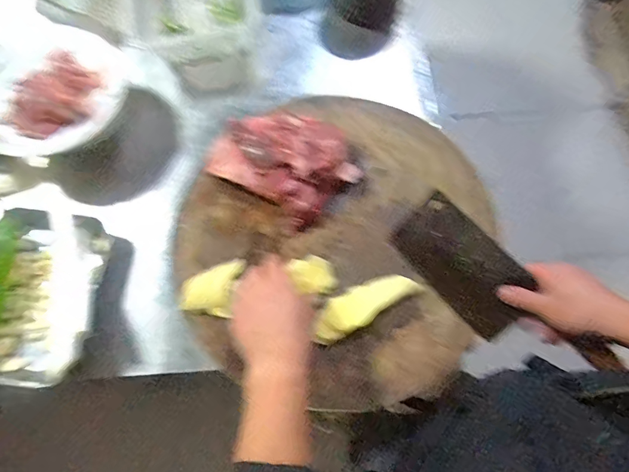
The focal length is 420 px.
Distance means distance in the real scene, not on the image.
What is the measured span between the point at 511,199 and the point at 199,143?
1275 millimetres

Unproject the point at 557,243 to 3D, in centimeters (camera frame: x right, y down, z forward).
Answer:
(90.8, 2.8, 156.8)

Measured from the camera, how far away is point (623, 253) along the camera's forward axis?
1.53 m

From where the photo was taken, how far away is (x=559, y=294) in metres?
0.47

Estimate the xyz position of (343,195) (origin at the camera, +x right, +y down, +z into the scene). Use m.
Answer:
(0.042, -0.058, 0.608)

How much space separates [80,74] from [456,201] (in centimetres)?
61.2

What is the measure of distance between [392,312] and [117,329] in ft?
1.32

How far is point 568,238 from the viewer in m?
1.57

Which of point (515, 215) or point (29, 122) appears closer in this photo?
point (29, 122)

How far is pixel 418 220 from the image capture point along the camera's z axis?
56.9cm

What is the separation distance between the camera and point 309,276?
1.841ft

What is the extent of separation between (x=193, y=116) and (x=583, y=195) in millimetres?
1433

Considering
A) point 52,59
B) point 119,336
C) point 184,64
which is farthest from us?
point 184,64

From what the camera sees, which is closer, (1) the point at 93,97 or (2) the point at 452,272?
(2) the point at 452,272

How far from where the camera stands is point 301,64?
782 millimetres

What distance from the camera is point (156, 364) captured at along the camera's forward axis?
2.025ft

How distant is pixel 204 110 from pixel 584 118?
138.7 centimetres

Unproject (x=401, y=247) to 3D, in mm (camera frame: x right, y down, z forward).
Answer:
(120, 16, 583)

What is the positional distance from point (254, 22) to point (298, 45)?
0.310 ft

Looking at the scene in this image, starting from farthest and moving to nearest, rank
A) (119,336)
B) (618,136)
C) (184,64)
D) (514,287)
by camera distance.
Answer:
(618,136), (184,64), (119,336), (514,287)

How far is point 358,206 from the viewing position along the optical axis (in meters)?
0.61

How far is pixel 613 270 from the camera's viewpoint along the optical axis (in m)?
1.56

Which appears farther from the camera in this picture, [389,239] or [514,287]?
[389,239]
